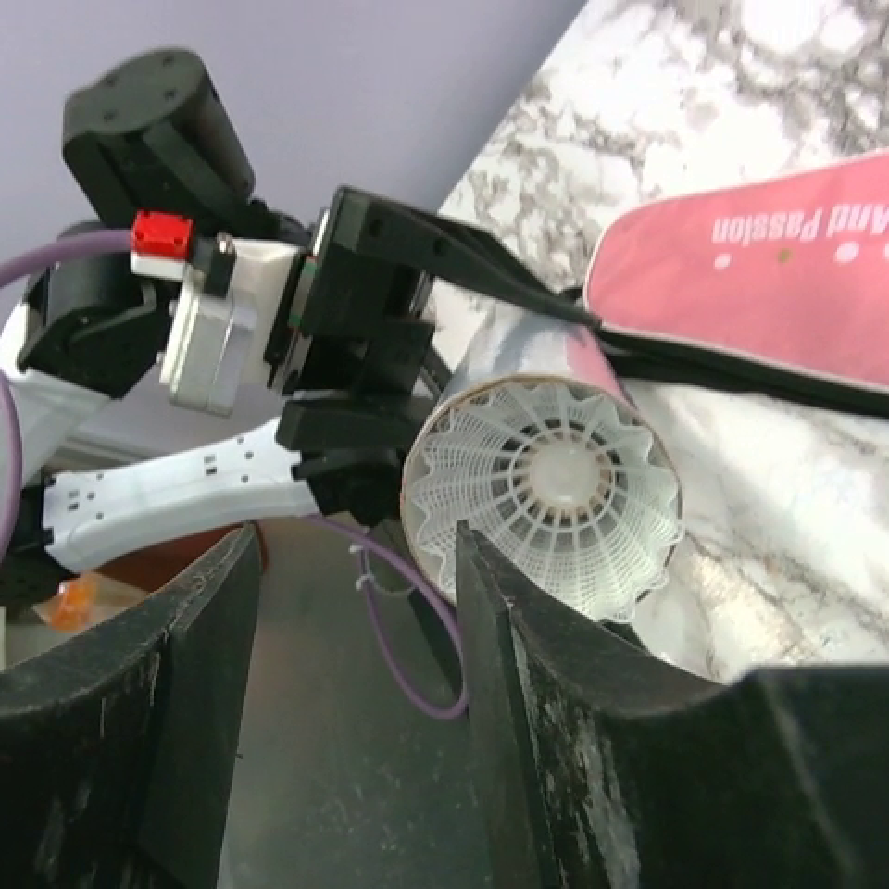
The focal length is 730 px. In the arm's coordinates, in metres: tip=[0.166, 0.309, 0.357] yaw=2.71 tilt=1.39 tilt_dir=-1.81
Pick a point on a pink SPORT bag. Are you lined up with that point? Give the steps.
Pink SPORT bag: pixel (815, 287)
Spot straight below the gripper: (873, 677)
Gap right in the picture ≈ 0.032 m (measured parallel to the ground, though from here the point appears left of the landing spot)
Gap up in the picture ≈ 0.210 m
Picture right, in the arm's axes = (cos(yaw), sin(yaw)) = (cos(2.71), sin(2.71)) = (-0.908, 0.418)
Picture up, in the arm's axes = (-sin(yaw), cos(yaw)) = (-0.418, -0.908)
Move = gap right × picture right + gap up × picture up = 0.032 × (-0.908, 0.418) + 0.210 × (-0.418, -0.908) = (-0.117, -0.177) m
Target = tip + move = (0.166, 0.309) + (-0.117, -0.177) = (0.049, 0.132) m
Length of the move = √((-0.117)² + (-0.177)²) = 0.212 m
Lined up (within 0.02 m)? 0.212 ≥ 0.02, so no
